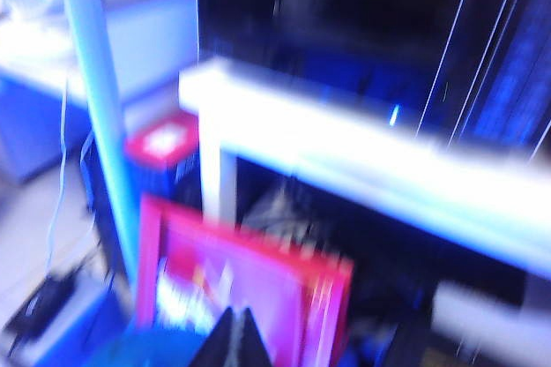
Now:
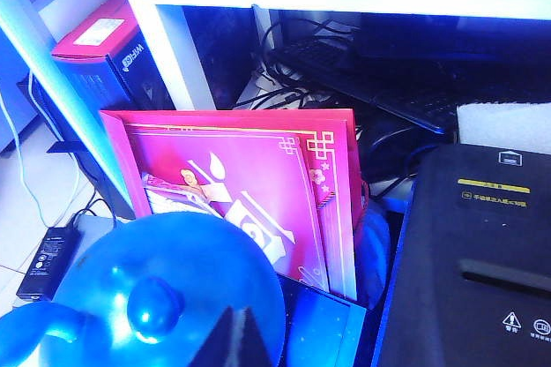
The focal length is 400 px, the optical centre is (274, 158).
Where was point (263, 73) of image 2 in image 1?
[281, 193]
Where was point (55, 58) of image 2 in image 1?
[126, 155]
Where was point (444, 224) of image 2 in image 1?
out of view
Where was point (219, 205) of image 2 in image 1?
[217, 315]
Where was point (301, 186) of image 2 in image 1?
[294, 325]
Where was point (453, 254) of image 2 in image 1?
out of view
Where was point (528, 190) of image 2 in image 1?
out of view
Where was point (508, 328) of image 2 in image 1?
out of view
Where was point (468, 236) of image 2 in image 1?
out of view
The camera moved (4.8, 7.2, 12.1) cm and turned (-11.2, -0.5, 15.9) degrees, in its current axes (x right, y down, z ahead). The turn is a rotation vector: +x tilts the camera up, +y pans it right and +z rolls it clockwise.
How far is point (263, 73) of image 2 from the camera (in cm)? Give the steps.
Same point in image 1: (281, 193)
Lens distortion: small
Without the rotation = (281, 193) rotated by (11.2, 0.5, -15.9) degrees = (283, 112)
Disparity in y = 112 - 73 = 39 px
Pixels from centre = 112 - 158 = -46 px
Depth = (focal length · move down - pixels from centre · move ahead) / disparity = (400 · 7.2 - (-46) · 12.1) / 39 = (2880 - (-556.6)) / 39 = 3436.6 / 39 = 88.1 cm
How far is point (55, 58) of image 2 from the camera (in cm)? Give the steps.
Same point in image 1: (126, 155)
Lens distortion: small
Without the rotation = (126, 155) rotated by (11.2, 0.5, -15.9) degrees = (122, 118)
Disparity in x = 122 - 55 = 67 px
Pixels from centre = 122 - 274 = -152 px
Depth = (focal length · move right - pixels from centre · move ahead) / disparity = (400 · 4.8 - (-152) · 12.1) / 67 = (1920 - (-1839.2)) / 67 = 3759.2 / 67 = 56.1 cm
